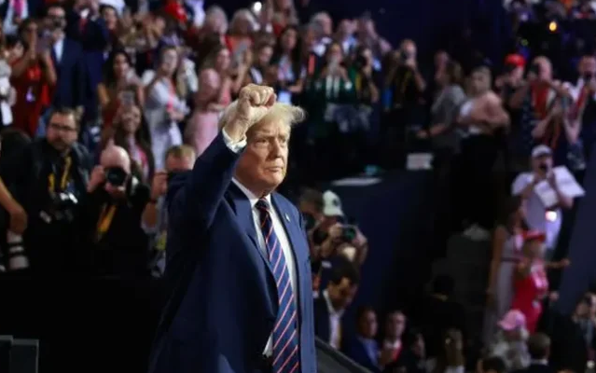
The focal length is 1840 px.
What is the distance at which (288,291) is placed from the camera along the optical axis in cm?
427

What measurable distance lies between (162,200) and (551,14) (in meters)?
10.9

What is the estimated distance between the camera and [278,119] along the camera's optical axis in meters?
4.19

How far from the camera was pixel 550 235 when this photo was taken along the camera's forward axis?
45.4 feet

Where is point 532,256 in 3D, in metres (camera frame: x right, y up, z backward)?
(1.68, -0.50, -13.13)

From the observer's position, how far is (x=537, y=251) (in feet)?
43.1

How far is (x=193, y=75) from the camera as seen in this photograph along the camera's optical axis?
12389mm

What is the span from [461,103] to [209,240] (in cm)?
1040

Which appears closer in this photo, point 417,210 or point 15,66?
point 15,66

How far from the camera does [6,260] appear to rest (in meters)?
8.10

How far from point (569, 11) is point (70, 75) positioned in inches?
372

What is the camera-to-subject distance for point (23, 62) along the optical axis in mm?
11081

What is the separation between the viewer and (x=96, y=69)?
12017mm

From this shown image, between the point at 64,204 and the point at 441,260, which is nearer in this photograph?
the point at 64,204

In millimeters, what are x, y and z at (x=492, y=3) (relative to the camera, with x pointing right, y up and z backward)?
(1933, 1827, -18287)

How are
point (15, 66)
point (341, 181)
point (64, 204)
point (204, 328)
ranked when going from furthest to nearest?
point (341, 181)
point (15, 66)
point (64, 204)
point (204, 328)

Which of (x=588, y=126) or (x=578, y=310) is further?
(x=588, y=126)

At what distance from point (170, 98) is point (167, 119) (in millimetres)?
178

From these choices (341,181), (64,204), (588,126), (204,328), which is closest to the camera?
(204,328)

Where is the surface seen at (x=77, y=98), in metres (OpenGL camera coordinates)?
(-1.40, 0.56, -11.74)

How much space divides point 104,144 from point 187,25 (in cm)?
442

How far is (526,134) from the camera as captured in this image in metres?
14.5

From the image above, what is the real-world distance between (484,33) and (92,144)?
8077mm
